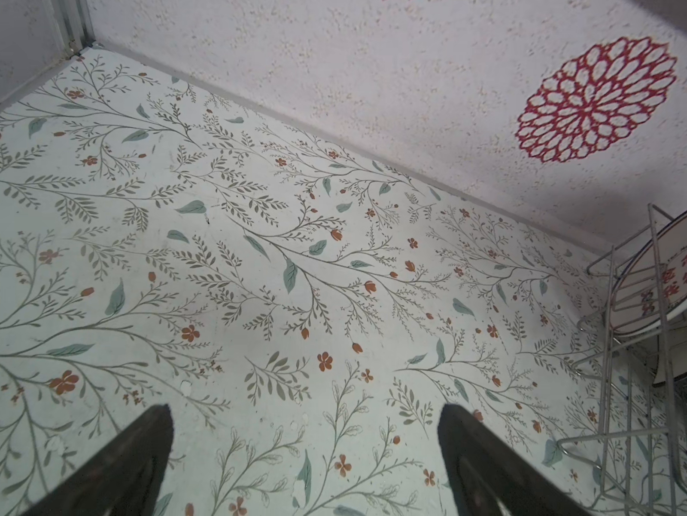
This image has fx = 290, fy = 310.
the spot at pixel (x=44, y=338) vs the spot at pixel (x=585, y=417) nearer ... The spot at pixel (x=44, y=338).
range the spot at pixel (x=248, y=35) to the spot at pixel (x=521, y=487) ... 20.1 in.
the spot at pixel (x=521, y=487) vs the spot at pixel (x=310, y=232) closest ... The spot at pixel (x=521, y=487).
the spot at pixel (x=248, y=35) distance from viewpoint ... 15.7 in.
lens-to-spot at pixel (x=159, y=232) distance ... 10.7 in.
